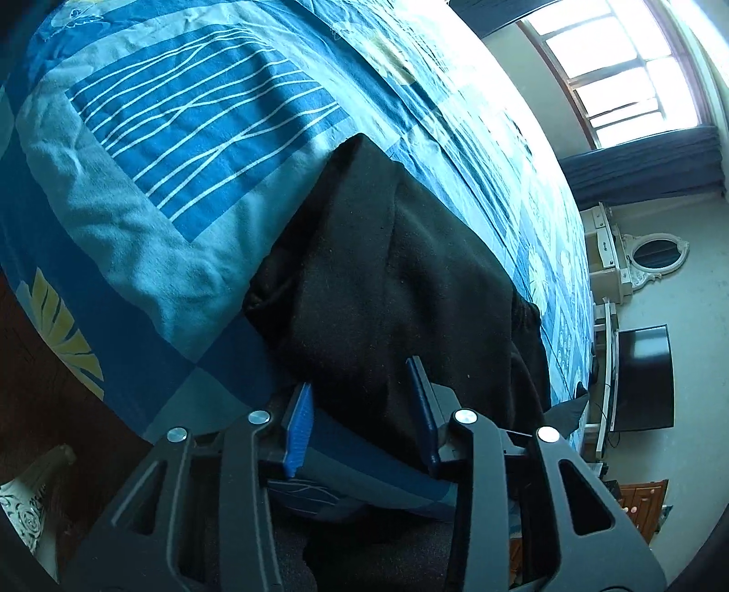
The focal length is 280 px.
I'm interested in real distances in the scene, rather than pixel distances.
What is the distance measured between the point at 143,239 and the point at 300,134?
115 millimetres

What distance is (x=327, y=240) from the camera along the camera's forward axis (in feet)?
0.394

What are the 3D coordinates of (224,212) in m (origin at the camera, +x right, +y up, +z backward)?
(-0.071, 0.042, -0.126)

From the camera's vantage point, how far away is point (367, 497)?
184 mm

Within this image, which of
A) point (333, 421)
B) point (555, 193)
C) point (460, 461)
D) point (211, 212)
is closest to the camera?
point (460, 461)

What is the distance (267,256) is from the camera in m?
0.123

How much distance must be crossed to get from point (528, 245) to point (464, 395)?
0.343 meters

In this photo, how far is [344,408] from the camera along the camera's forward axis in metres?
0.128

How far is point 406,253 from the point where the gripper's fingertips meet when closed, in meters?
0.066

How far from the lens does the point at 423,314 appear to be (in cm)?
15.6

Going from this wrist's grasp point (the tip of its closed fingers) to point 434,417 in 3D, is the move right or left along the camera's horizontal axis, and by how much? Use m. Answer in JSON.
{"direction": "right", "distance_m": 0.021}

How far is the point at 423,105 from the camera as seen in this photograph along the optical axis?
275 mm

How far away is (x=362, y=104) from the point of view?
0.206 m

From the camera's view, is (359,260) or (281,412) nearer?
(281,412)

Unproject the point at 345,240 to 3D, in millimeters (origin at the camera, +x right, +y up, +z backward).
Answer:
(-8, 24, -126)

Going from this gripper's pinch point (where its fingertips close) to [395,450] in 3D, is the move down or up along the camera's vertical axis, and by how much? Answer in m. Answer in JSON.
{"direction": "down", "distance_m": 0.060}

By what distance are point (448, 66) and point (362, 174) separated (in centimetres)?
47.6

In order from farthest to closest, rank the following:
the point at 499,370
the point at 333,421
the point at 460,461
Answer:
the point at 499,370 → the point at 333,421 → the point at 460,461

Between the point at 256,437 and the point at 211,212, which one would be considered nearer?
the point at 256,437

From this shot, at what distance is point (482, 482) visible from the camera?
0.159 ft

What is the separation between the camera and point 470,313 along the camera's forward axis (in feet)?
0.613

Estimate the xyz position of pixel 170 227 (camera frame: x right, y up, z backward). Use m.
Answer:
(-0.091, 0.031, -0.106)

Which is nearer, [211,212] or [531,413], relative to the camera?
[211,212]

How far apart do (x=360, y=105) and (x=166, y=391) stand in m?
0.249

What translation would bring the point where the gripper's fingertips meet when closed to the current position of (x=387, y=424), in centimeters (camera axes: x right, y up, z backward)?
(1.2, -3.2, -0.3)

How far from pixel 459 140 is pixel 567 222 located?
80.1 centimetres

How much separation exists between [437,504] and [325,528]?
0.414 feet
